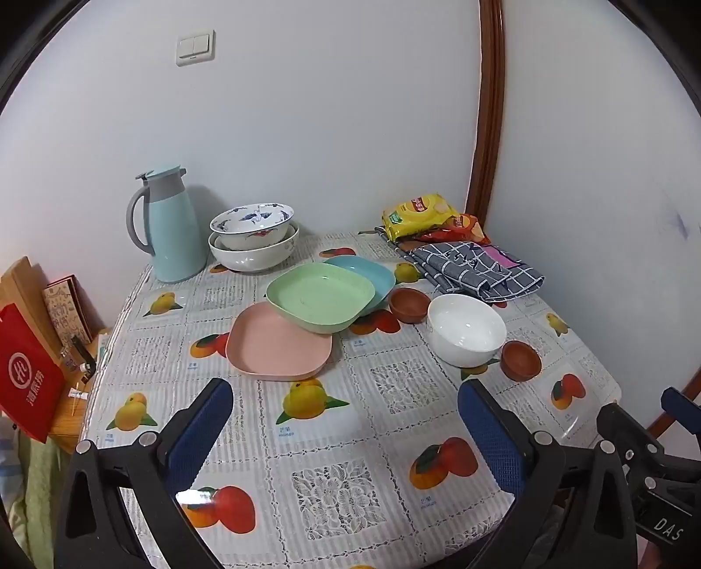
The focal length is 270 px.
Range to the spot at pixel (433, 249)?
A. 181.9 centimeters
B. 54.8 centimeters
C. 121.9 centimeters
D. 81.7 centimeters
B
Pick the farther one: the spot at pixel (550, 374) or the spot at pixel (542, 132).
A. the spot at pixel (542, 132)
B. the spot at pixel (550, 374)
A
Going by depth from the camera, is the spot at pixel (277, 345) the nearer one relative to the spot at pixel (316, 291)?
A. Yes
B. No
A
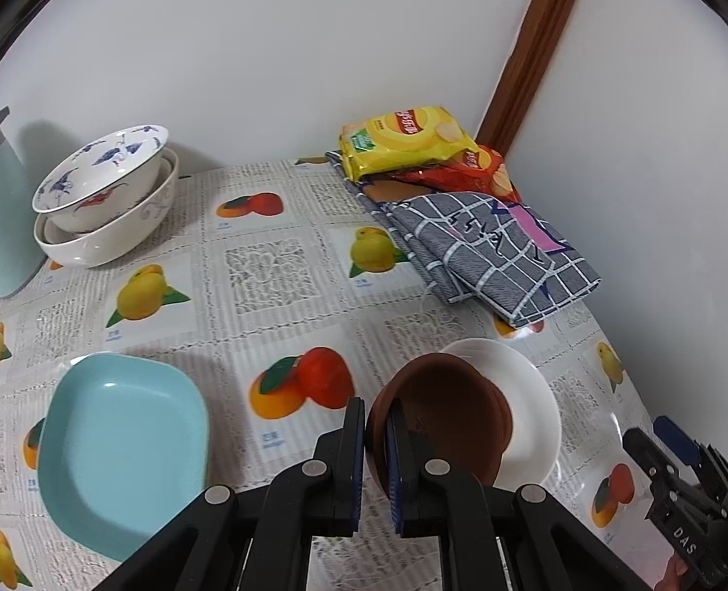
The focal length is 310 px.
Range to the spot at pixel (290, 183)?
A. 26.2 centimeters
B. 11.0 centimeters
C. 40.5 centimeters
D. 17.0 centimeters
C
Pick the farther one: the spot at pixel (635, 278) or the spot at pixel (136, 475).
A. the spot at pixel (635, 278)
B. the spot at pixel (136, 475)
A
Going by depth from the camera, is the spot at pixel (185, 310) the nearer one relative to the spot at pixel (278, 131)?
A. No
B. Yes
B
